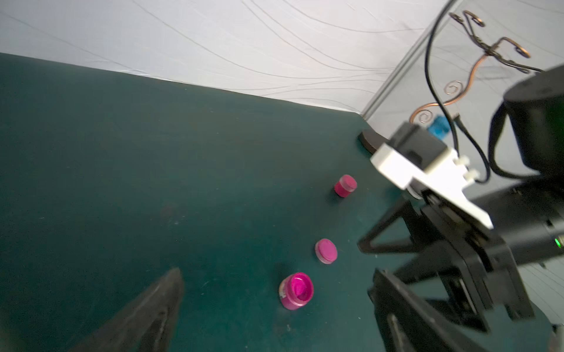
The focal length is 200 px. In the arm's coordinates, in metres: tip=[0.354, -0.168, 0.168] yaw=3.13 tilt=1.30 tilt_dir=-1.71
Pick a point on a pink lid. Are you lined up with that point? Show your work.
Pink lid: at (326, 250)
Going straight down, the gripper lands at: (213, 337)
Gap right in the picture ≈ 0.144 m
Gap up in the picture ≈ 0.105 m
Picture right, in the arm's axes = (cos(yaw), sin(yaw)) = (cos(3.13), sin(3.13)) = (-1.000, 0.012)
Picture up, in the arm's axes = (-sin(yaw), cos(yaw)) = (-0.012, -1.000)
Move = gap right × picture right + gap up × picture up = 0.144 × (-1.000, 0.012) + 0.105 × (-0.012, -1.000) = (-0.145, -0.103) m
New position = tip + move = (0.354, -0.168) + (-0.145, -0.103) = (0.209, -0.271) m
Distance to move = √((-0.145)² + (-0.103)²) = 0.178 m
Lined up (within 0.02 m)? 0.178 ≥ 0.02, so no
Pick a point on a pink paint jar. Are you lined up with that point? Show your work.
Pink paint jar: at (296, 286)
Going straight down, the gripper lands at: (213, 337)
Gap right in the picture ≈ 0.082 m
Gap up in the picture ≈ 0.046 m
Picture right, in the arm's axes = (cos(yaw), sin(yaw)) = (cos(3.13), sin(3.13)) = (-1.000, 0.012)
Picture up, in the arm's axes = (-sin(yaw), cos(yaw)) = (-0.012, -1.000)
Move = gap right × picture right + gap up × picture up = 0.082 × (-1.000, 0.012) + 0.046 × (-0.012, -1.000) = (-0.083, -0.045) m
New position = tip + move = (0.354, -0.168) + (-0.083, -0.045) = (0.271, -0.213) m
Distance to move = √((-0.083)² + (-0.045)²) = 0.094 m
Lined up (within 0.02 m)? 0.094 ≥ 0.02, so no
